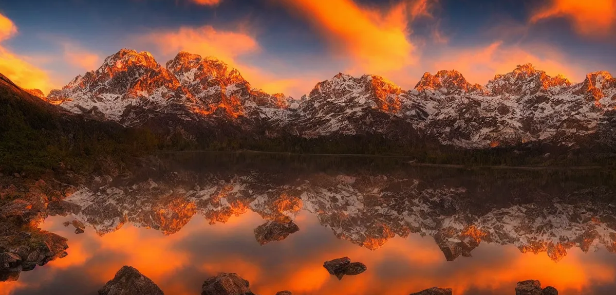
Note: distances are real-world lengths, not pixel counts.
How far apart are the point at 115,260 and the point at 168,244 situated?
3.56 meters

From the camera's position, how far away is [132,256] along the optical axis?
2095 centimetres

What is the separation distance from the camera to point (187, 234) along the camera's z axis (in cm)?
2600

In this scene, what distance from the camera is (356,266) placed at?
19.2 meters

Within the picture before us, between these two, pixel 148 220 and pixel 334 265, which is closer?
pixel 334 265

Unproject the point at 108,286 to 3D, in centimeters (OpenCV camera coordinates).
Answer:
(-862, 603, 1543)

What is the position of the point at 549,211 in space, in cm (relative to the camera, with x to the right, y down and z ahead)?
(2976, 790, 4186)

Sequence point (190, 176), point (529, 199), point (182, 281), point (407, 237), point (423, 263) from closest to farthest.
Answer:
1. point (182, 281)
2. point (423, 263)
3. point (407, 237)
4. point (529, 199)
5. point (190, 176)

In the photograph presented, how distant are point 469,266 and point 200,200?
98.9ft

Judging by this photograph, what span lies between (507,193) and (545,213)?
23237mm

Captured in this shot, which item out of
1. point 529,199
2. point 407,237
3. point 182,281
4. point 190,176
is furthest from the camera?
point 190,176

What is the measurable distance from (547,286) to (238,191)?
4006cm

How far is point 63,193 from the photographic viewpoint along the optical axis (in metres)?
40.8

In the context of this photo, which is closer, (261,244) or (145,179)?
(261,244)

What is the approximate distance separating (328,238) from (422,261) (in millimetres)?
7703

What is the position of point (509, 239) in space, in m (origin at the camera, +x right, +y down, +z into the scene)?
(15.72, 7.20, 26.56)

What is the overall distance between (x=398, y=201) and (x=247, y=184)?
26.6 metres

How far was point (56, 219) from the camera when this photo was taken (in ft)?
95.5

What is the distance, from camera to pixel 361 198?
4908cm

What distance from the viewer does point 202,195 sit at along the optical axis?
149 ft

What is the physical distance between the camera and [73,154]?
68878 millimetres

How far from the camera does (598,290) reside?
55.7 feet

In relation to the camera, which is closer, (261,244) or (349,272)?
(349,272)
